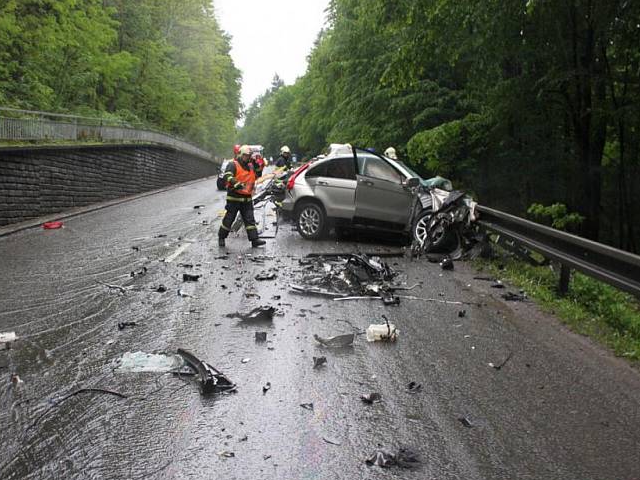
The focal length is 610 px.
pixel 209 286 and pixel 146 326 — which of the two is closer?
pixel 146 326

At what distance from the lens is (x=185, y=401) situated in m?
4.26

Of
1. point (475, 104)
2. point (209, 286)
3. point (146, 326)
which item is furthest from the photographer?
point (475, 104)

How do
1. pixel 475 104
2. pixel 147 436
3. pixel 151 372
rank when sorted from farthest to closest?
pixel 475 104, pixel 151 372, pixel 147 436

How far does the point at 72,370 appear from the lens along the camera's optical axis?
483cm

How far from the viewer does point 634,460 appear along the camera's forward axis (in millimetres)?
3612

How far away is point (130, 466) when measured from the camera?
131 inches

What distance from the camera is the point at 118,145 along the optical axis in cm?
2564

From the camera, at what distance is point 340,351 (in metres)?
5.52

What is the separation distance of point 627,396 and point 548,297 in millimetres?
3279

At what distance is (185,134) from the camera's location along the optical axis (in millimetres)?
59329

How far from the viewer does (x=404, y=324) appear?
6577mm

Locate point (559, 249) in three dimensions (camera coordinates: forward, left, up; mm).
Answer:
(7919, -3048, -120)

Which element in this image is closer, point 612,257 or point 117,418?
point 117,418

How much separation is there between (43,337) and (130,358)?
1.14 metres

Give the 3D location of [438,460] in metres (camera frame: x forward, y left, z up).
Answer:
(3.52, -0.67, -1.25)

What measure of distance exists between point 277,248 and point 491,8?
6.60 m

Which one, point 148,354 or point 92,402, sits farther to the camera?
point 148,354

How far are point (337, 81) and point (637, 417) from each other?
24677 mm

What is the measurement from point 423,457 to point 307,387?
1259mm

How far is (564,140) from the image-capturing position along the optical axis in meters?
17.4

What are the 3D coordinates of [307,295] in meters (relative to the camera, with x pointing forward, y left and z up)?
(7.87, 0.16, -0.71)

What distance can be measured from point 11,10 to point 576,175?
20.4 metres
